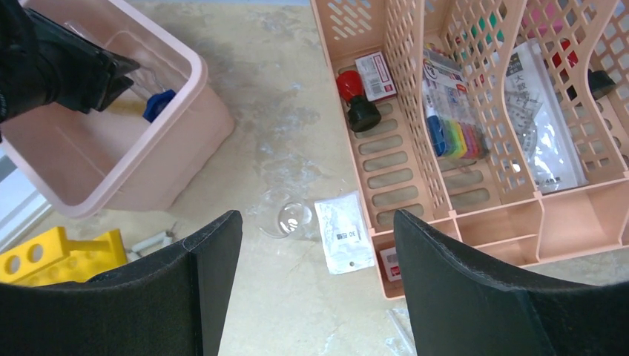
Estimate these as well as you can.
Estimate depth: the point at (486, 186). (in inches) around 15.4 in
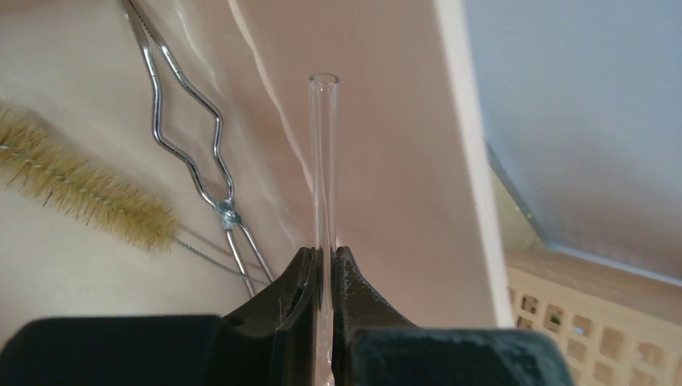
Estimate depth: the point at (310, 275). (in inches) around 4.1 in
